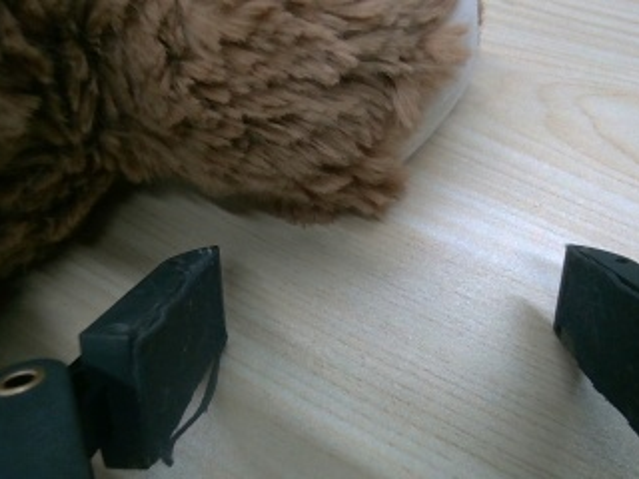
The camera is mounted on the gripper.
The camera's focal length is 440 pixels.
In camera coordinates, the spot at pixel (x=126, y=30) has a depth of 3.1 in.
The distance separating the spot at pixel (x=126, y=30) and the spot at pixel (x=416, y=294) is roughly 3.2 in.
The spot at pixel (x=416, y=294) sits 4.1 in from the camera.
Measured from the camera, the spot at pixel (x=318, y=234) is 4.6 in away.
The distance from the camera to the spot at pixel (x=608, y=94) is 5.2 in.
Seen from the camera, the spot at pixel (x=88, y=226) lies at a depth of 4.8 in.
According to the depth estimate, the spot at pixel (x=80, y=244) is 4.7 in from the camera.
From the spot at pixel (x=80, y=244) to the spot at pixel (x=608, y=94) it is 6.5 in.
